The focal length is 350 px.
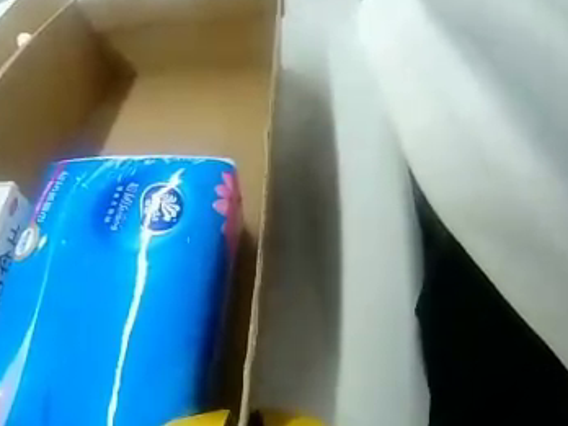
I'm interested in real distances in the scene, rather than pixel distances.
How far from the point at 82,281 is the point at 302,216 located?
123 millimetres

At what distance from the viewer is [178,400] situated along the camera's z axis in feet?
0.30

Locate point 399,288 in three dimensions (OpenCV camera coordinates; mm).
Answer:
(62, 38, 173)

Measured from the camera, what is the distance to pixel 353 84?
0.27 metres

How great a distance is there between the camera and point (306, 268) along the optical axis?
0.583ft

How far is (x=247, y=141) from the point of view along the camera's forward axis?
0.21 m

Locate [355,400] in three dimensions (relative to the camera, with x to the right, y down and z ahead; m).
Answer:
(0.036, 0.085, 0.142)

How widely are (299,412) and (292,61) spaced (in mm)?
267

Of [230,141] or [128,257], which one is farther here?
[230,141]

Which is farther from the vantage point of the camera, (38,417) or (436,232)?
(436,232)

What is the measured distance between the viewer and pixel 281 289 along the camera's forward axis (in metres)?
0.17

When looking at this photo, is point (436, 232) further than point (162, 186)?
Yes

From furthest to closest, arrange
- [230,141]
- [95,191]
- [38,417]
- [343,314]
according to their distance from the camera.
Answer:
[230,141]
[343,314]
[95,191]
[38,417]

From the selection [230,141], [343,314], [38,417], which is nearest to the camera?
[38,417]

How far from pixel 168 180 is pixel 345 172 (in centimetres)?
11.8

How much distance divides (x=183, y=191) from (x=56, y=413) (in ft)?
0.31

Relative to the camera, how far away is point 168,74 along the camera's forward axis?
0.25 meters

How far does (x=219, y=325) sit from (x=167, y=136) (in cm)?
14.4

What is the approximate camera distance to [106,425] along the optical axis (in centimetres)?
8.1

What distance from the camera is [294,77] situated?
270 millimetres

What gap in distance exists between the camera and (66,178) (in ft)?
0.44

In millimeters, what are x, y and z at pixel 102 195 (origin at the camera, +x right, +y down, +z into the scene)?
(-73, -9, 126)

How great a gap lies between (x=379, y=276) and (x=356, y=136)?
103mm
